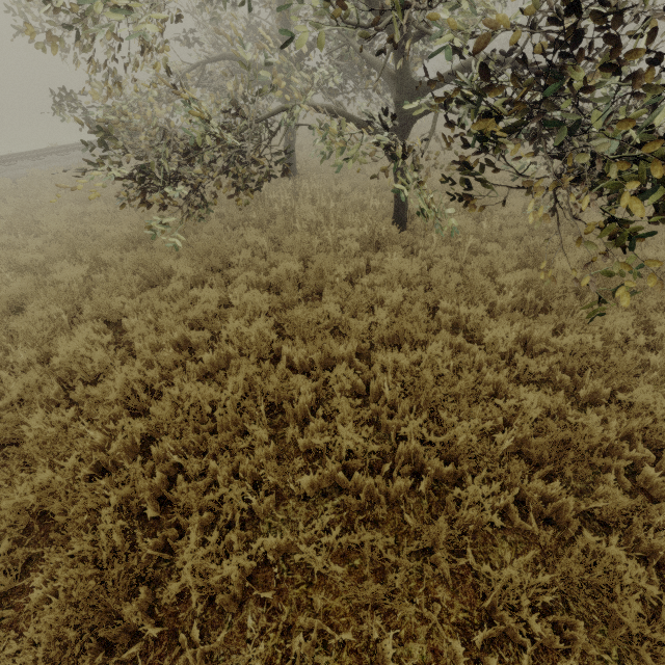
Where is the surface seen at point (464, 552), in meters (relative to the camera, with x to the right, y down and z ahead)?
(1.25, 2.07, 3.13)

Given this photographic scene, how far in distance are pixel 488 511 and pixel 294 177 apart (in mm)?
11553

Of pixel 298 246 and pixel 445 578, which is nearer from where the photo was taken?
pixel 445 578

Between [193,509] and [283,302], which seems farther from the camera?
[283,302]

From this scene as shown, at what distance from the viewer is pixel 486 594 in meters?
2.87

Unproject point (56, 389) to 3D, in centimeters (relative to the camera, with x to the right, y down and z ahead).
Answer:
(-394, 81, 475)

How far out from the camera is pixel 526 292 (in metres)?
5.98

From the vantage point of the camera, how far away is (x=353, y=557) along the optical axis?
314 cm

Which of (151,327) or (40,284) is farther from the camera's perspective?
(40,284)

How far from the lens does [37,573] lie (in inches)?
117

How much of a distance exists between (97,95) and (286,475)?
7.00 meters

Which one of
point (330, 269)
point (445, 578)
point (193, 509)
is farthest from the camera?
point (330, 269)

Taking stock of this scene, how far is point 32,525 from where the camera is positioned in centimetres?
349

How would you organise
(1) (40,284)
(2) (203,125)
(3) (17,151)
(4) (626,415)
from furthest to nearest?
(3) (17,151) > (1) (40,284) > (2) (203,125) > (4) (626,415)

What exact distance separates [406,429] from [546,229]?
24.9 feet

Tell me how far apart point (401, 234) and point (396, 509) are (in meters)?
5.82

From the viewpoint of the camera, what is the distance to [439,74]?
380 centimetres

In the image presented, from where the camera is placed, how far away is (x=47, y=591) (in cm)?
291

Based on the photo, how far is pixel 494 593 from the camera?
2.44 meters

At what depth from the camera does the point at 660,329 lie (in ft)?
15.8

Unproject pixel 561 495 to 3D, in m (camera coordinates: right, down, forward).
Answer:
(2.19, 1.55, 3.18)
